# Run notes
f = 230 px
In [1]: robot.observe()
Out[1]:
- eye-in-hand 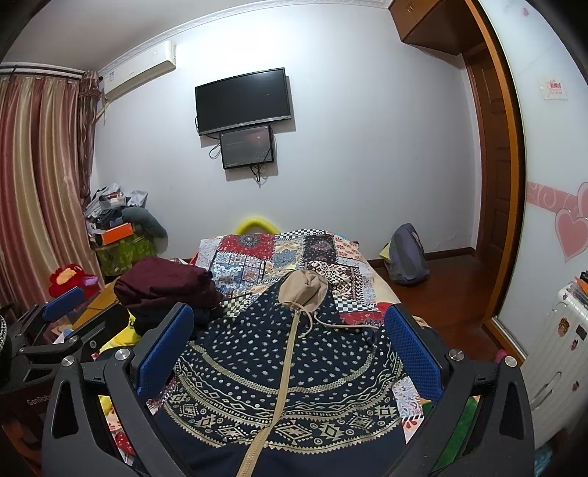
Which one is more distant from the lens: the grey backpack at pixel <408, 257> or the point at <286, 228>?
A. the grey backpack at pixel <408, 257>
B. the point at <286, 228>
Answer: B
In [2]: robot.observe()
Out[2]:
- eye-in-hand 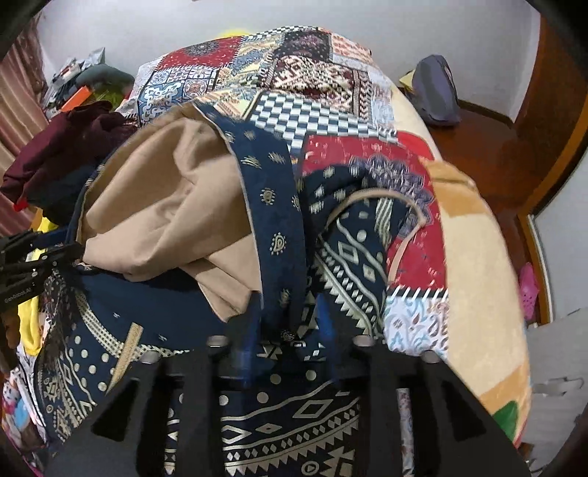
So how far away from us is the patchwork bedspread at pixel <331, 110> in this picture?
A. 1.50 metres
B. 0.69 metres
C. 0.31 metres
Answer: C
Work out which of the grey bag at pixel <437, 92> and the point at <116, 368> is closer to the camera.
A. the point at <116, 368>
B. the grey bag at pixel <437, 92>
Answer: A
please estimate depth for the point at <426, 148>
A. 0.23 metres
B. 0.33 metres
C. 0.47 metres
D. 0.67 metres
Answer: B
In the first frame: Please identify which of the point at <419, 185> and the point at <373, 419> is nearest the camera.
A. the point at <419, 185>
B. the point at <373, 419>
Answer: B
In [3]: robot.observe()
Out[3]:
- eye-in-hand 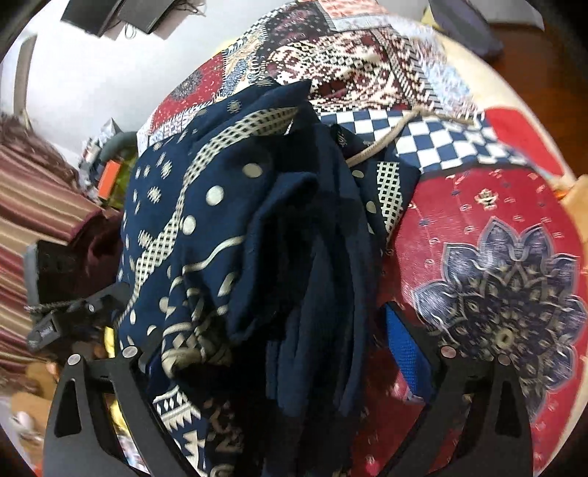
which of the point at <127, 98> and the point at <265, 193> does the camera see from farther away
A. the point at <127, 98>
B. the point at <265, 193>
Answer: A
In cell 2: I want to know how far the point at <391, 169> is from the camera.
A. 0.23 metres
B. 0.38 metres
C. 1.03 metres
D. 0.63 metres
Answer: A
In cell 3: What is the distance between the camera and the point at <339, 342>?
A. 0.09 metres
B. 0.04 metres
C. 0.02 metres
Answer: A
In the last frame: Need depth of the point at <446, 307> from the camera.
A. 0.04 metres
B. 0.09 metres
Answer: B
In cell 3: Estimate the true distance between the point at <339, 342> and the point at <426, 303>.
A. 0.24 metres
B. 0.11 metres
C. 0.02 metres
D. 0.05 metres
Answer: D
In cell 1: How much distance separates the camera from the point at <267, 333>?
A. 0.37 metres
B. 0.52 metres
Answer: B
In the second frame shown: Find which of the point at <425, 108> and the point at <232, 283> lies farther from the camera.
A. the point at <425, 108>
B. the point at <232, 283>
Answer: A
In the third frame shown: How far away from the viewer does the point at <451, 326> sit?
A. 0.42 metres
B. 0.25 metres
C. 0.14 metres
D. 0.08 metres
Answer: D
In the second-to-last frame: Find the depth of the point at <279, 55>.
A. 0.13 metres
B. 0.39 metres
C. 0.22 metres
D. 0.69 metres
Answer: B
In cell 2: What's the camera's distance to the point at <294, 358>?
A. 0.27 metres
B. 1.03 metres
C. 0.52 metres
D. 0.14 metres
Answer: D
